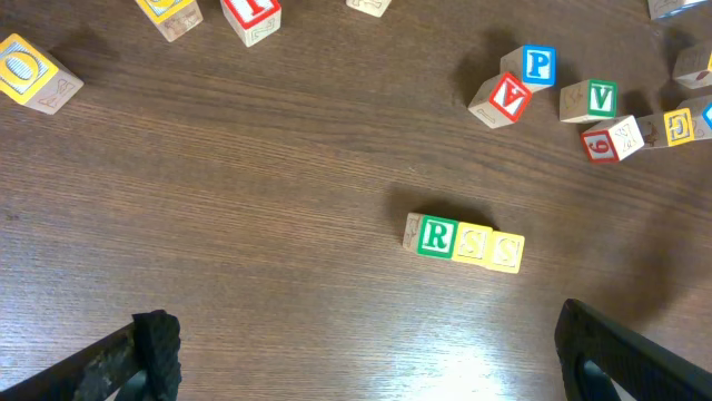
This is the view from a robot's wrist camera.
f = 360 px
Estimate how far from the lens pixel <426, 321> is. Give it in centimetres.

The depth is 30.9 cm.

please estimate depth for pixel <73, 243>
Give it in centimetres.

It's 24.7 cm away.

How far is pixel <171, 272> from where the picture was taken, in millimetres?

Around 262 mm.

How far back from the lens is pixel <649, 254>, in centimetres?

It's roughly 36.1 cm from the lens.

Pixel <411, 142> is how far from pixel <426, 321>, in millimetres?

Approximately 153 mm.

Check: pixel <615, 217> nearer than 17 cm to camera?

No.

